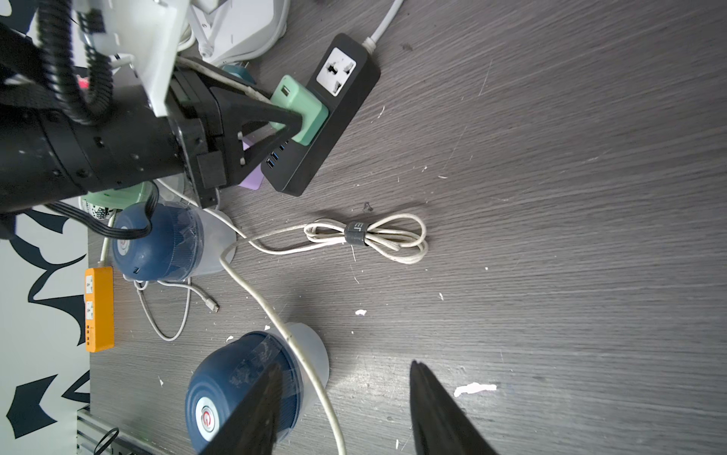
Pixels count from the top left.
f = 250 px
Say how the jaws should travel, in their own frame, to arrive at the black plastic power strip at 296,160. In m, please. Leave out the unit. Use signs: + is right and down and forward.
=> -0.059, -0.029, 0.207
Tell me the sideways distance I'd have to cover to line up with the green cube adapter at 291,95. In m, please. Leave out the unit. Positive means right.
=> -0.051
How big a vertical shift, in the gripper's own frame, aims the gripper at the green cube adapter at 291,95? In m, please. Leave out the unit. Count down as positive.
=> -0.086
